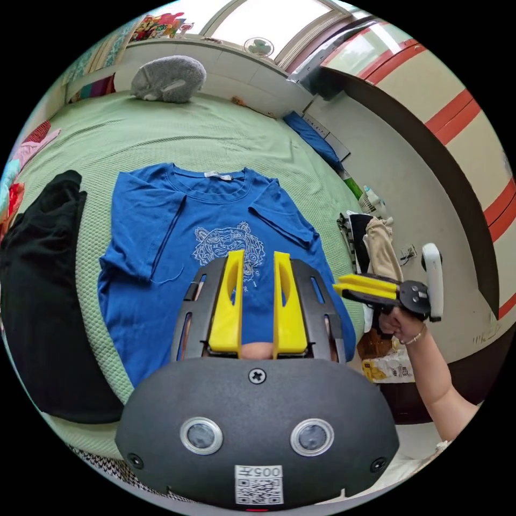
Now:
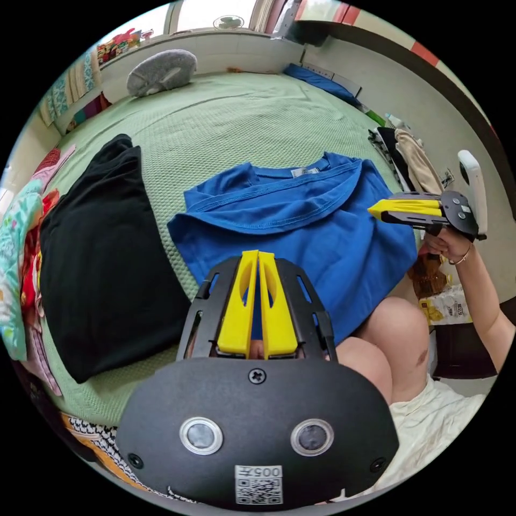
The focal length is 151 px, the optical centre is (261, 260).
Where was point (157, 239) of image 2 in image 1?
[84, 344]
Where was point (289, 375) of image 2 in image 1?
on the gripper
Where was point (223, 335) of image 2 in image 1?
moved
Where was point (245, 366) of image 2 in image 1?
on the gripper
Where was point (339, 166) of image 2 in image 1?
hidden
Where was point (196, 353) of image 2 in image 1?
on the gripper
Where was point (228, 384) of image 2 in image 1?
on the gripper
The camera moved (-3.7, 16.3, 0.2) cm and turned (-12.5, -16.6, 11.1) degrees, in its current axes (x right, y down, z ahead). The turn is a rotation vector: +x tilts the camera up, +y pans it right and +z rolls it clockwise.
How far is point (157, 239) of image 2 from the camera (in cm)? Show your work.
Same point in image 1: (84, 344)
Lens distortion: too large to triangulate
Estimated depth ≈ 18.8 cm
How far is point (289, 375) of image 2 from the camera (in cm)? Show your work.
Same point in image 1: it moves with the camera, so can't triangulate
Estimated depth ≈ 4.7 cm
